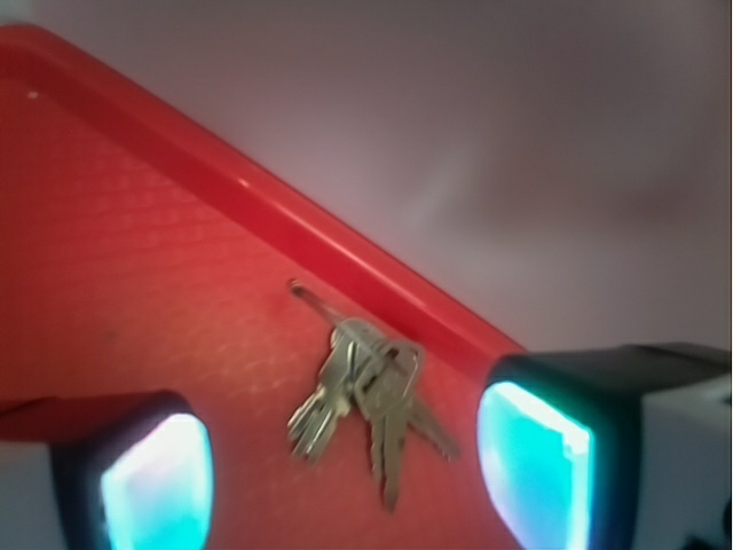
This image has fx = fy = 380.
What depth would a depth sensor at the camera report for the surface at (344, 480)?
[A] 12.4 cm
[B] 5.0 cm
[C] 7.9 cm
A

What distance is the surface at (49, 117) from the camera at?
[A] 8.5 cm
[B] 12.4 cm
B

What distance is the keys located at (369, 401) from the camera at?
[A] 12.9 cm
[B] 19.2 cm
A

